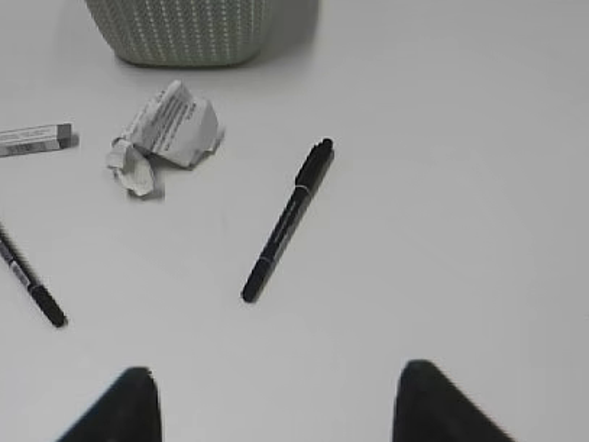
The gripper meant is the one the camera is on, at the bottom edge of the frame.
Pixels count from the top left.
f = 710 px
What lateral offset separates the paper @ (175, 128) from the gripper's fingertips? Answer: left 0.061 m
lateral offset of the basket @ (178, 7) from the gripper fingers? Answer: left 0.060 m
What forward distance along the tool axis separates the fingertips from the basket @ (178, 7)? Answer: 0.417 m
Tell me the along-axis distance from the gripper's tips to the paper @ (175, 128). Answer: 0.364 m
